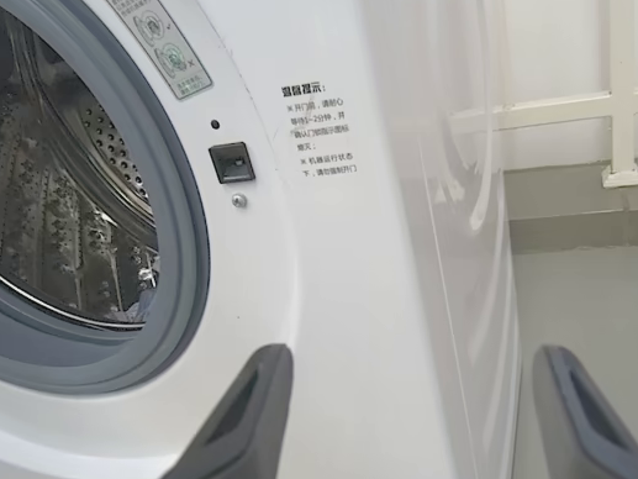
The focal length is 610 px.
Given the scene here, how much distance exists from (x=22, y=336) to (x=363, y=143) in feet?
1.198

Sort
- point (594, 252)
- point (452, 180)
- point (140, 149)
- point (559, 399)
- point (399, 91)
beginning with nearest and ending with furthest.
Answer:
point (559, 399) < point (399, 91) < point (140, 149) < point (452, 180) < point (594, 252)

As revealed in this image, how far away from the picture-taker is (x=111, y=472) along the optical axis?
49.8 centimetres

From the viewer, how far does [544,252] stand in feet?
3.532

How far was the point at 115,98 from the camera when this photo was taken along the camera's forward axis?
33.5 cm

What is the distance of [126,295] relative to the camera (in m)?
0.664

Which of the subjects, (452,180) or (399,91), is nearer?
(399,91)

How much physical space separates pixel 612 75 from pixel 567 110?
9.2cm

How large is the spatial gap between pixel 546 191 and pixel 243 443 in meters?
1.106

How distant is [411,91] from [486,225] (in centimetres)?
24.0

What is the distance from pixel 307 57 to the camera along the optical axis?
278mm

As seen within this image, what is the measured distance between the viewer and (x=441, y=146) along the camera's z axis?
0.373 metres

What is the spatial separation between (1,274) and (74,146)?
216mm

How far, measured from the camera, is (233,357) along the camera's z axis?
0.411 metres

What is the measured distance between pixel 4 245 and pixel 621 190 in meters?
0.946

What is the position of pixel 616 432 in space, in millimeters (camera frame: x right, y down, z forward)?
(38, 25, 74)

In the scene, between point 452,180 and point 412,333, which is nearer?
point 412,333

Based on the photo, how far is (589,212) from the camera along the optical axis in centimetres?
101.1

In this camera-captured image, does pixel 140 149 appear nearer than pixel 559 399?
No

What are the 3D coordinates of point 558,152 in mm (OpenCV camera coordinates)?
(453, -164, 1112)

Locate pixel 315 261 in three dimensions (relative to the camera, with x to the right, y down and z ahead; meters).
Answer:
(-0.002, 0.013, 0.330)

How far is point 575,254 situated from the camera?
1047 mm

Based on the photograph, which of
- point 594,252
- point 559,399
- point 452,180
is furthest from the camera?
point 594,252
